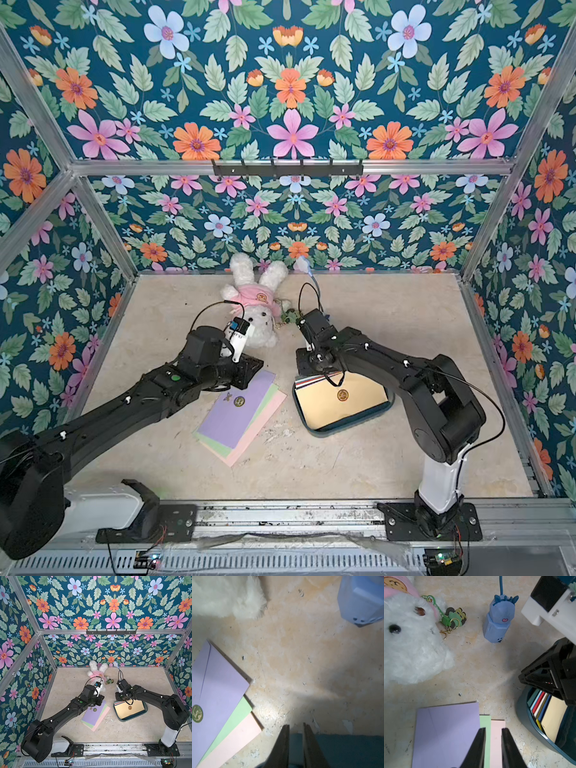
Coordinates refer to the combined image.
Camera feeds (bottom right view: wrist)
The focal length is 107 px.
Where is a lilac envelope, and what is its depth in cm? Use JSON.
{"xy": [445, 733], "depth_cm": 19.5}
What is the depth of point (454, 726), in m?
0.202
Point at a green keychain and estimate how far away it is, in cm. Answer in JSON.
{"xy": [452, 616], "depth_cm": 26.2}
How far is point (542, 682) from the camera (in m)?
0.166
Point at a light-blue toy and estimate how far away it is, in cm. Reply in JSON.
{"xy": [498, 619], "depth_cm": 23.6}
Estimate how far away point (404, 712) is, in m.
0.188
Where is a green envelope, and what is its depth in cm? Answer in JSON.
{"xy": [484, 722], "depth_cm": 21.9}
